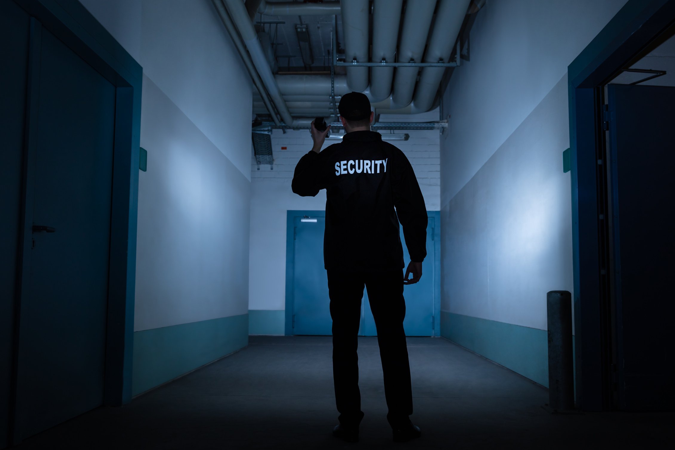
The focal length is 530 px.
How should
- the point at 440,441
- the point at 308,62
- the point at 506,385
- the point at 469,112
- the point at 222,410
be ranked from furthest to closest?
1. the point at 308,62
2. the point at 469,112
3. the point at 506,385
4. the point at 222,410
5. the point at 440,441

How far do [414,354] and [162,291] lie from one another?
2.94 metres

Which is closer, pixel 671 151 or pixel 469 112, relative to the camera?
pixel 671 151

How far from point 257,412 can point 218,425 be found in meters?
0.33

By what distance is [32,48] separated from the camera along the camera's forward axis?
2.30m

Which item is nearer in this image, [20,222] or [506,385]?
[20,222]

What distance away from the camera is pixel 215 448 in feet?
6.94

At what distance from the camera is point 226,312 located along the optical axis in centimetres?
539

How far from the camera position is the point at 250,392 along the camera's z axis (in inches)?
133

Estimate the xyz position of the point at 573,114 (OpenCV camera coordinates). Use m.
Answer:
(1.35, -0.63, 3.01)

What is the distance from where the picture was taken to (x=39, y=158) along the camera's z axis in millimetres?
2386

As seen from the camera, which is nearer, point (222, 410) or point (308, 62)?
point (222, 410)

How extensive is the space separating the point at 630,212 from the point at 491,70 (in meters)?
2.62

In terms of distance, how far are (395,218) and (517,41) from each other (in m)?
2.74

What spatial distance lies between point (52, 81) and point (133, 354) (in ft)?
5.16

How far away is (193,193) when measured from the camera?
433 cm

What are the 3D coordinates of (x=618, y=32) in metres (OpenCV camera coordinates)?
(1.33, -0.91, 2.49)

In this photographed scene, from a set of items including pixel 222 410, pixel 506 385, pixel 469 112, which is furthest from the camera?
pixel 469 112

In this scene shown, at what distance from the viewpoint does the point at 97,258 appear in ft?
9.50

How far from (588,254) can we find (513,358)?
66.0 inches

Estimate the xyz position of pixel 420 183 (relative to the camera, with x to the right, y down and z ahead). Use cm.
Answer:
(130, -65, 821)

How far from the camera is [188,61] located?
423 cm

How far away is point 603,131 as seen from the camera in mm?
2964
